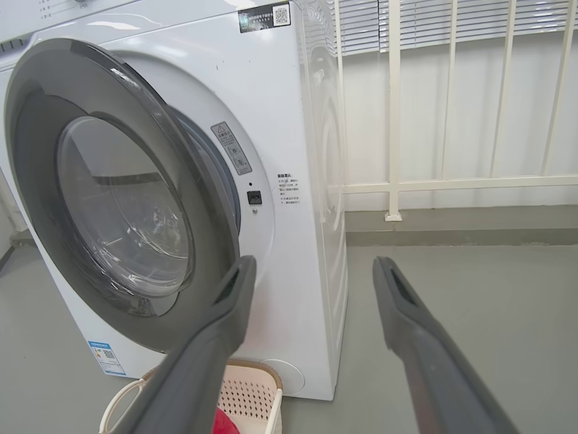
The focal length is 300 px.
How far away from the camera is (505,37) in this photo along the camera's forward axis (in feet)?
3.609

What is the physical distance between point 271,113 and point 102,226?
0.417 metres

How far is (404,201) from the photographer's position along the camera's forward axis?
145.3cm

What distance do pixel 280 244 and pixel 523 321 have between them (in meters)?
0.758

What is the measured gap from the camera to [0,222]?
5.628 ft

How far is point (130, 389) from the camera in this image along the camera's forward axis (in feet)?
1.791

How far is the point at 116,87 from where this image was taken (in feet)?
1.177

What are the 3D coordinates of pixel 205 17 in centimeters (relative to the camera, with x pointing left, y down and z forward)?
(10.7, -25.4, 39.8)

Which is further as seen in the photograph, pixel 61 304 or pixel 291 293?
pixel 61 304

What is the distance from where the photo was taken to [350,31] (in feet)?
4.038

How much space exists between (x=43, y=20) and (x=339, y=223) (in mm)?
675

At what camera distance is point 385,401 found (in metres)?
0.600

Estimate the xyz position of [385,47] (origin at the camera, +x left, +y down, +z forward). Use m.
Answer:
(-0.385, -0.678, 1.214)

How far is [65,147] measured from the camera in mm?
516

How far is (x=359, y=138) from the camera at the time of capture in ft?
4.500

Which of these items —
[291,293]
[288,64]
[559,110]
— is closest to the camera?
[288,64]

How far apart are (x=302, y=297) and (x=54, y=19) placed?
0.572m

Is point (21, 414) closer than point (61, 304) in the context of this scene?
Yes

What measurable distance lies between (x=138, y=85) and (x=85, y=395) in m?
0.798

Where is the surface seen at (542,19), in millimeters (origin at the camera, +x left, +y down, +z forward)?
(-917, -720, 1036)

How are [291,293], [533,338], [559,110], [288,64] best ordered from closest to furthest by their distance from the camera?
1. [288,64]
2. [291,293]
3. [533,338]
4. [559,110]

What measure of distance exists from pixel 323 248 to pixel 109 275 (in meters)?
0.422
